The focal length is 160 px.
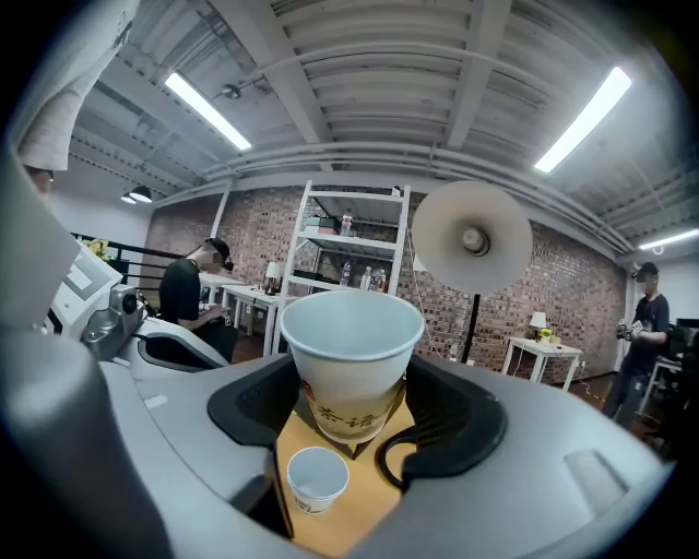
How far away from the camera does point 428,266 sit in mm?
226

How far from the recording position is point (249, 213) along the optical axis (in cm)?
238.2

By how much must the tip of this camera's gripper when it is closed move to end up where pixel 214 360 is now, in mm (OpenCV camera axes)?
(-117, 23, 6)

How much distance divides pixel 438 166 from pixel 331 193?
1309 mm

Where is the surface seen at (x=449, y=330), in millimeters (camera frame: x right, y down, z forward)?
(1095, 609, 1647)

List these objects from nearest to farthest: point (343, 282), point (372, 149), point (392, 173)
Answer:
point (343, 282), point (372, 149), point (392, 173)

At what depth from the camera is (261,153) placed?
5.906 ft

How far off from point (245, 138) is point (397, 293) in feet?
8.306

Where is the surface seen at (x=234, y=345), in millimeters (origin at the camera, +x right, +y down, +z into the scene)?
(-1000, 588, 1156)

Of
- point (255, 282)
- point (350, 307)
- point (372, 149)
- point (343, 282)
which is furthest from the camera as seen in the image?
point (255, 282)

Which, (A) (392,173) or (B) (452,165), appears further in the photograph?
(A) (392,173)

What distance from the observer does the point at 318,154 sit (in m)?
1.789

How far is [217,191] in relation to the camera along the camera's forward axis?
2.642 m

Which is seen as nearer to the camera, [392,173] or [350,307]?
[350,307]

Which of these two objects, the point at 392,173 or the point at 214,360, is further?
the point at 392,173

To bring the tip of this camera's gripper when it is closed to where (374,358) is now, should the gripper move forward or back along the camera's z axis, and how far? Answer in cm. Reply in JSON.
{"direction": "back", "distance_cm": 5.0}

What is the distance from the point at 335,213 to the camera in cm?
188.0

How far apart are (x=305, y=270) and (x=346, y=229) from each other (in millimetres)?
878

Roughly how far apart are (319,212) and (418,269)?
147.7 cm

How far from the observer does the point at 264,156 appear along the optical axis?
6.606 ft

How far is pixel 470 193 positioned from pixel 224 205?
3.599 meters

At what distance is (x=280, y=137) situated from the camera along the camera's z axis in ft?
6.132

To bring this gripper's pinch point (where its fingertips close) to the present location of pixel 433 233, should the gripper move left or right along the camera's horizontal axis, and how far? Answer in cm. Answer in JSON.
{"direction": "right", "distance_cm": 11.7}

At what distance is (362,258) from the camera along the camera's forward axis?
193.3cm

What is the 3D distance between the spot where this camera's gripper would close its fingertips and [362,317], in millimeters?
29

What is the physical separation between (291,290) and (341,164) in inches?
75.35

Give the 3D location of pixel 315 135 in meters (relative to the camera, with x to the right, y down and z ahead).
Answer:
(-0.429, -1.621, 1.527)
